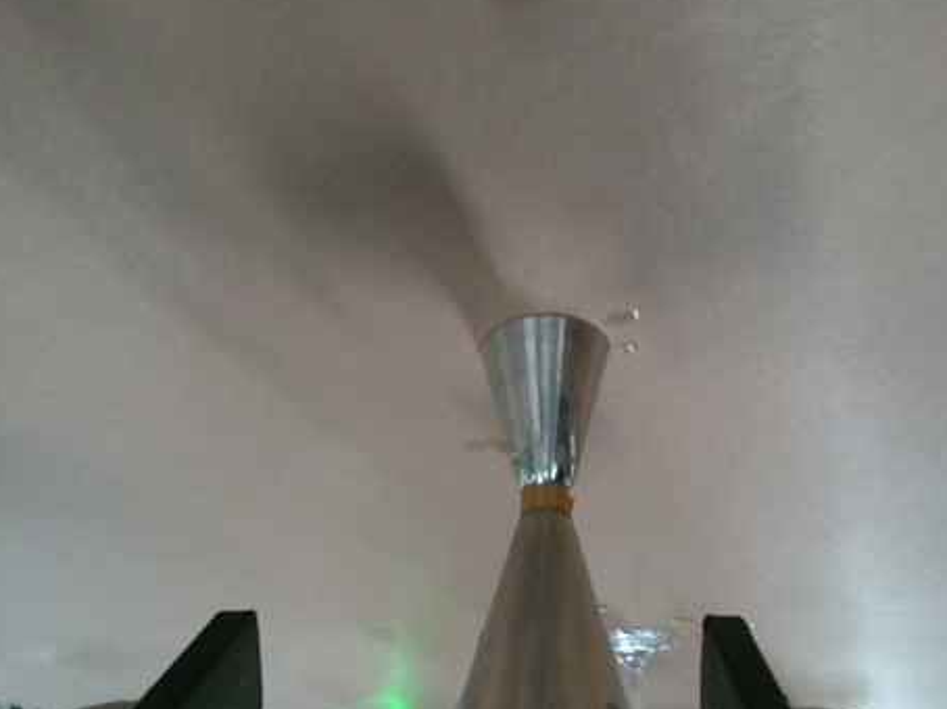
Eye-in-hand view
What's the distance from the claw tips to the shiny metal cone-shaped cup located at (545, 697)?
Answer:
My estimate: 0.8 in.
